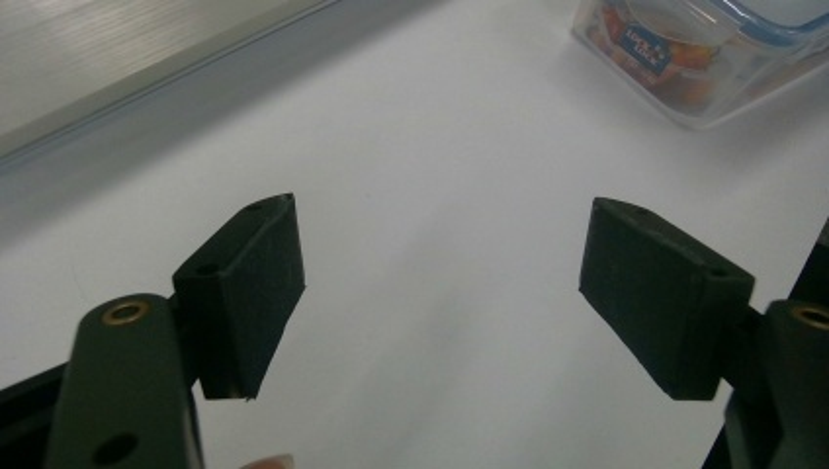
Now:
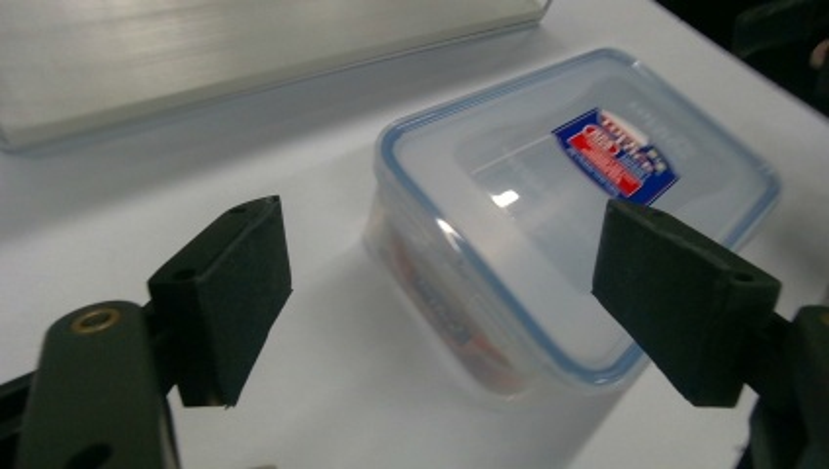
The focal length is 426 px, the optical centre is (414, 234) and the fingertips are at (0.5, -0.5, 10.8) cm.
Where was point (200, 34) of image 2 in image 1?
[149, 9]
